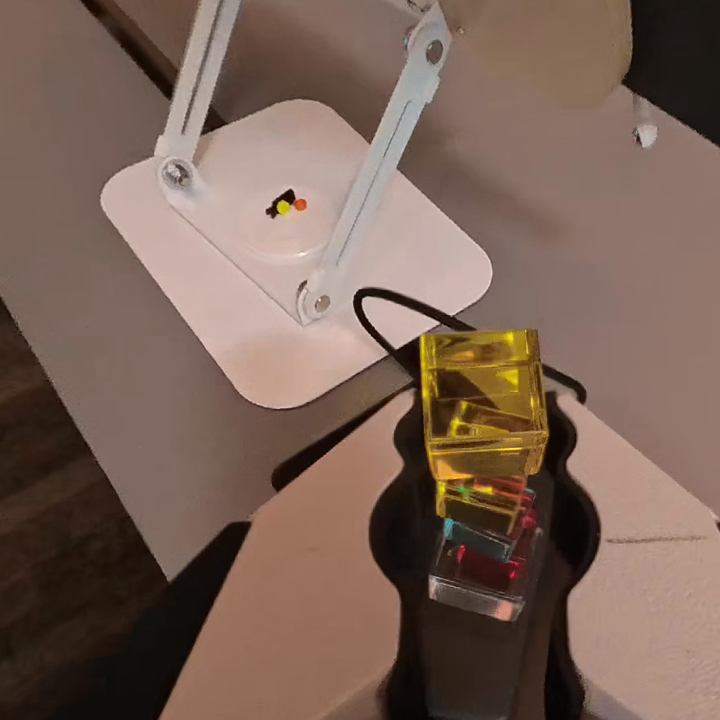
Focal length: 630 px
* **the surface at (316, 374) z distance from camera:** 0.357 m
* **the surface at (290, 124) vs the surface at (662, 226) nearer:** The surface at (662, 226)
* **3D distance between the surface at (665, 666) and the surface at (316, 374):** 0.301 m
* **distance from camera to the surface at (179, 258):** 0.422 m
* **dist the surface at (252, 229) to the surface at (179, 258):** 0.047 m
* **the surface at (665, 666) depth value:** 0.062 m
